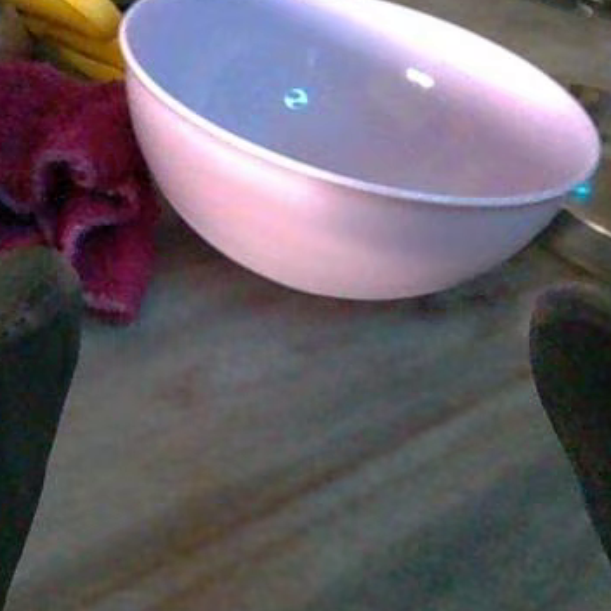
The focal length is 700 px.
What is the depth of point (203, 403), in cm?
17.3
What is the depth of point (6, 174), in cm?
19.6
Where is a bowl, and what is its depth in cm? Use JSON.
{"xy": [354, 134], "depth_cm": 25.7}
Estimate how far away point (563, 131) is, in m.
0.220
